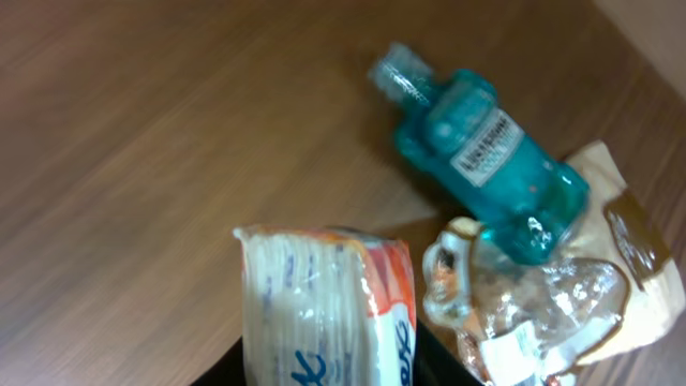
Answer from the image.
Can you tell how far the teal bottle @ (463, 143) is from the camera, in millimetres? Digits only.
213
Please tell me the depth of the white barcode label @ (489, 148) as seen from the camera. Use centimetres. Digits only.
21.6
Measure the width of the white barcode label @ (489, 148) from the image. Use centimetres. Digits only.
2.6
